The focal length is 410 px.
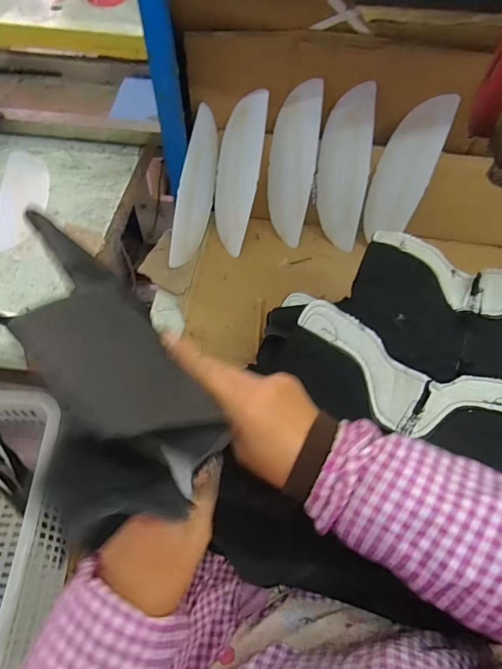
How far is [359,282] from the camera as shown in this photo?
0.467 metres

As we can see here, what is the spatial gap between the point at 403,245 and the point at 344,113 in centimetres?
21.7

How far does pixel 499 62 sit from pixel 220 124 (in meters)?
0.402

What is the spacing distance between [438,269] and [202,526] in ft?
1.209

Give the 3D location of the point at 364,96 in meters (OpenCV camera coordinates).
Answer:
(0.148, -0.309, 0.536)

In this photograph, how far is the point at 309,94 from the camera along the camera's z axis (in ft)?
1.770

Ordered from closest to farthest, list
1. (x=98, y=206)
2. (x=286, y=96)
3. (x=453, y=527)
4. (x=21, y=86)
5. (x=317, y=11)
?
(x=453, y=527)
(x=317, y=11)
(x=286, y=96)
(x=98, y=206)
(x=21, y=86)

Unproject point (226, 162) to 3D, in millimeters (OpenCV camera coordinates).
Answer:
(-35, -253, 606)

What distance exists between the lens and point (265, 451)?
0.284 m

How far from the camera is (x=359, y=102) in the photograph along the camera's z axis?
1.780ft

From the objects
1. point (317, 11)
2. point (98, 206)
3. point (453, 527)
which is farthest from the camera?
point (98, 206)

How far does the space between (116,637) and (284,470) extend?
14.1 centimetres

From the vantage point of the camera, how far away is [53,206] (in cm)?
61.6

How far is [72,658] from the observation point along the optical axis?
24.9 cm

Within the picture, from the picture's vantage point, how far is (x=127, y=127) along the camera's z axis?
28.27 inches

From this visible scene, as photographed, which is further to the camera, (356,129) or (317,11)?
(356,129)

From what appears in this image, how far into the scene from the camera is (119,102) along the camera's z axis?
723mm

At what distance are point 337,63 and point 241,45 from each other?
0.399 feet

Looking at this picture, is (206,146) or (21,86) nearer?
(206,146)

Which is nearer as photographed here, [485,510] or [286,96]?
[485,510]

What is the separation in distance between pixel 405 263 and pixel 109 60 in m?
0.681

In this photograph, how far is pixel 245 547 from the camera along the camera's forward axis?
1.314 feet

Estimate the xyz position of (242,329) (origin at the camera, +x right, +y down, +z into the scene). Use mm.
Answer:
(-12, -7, 569)
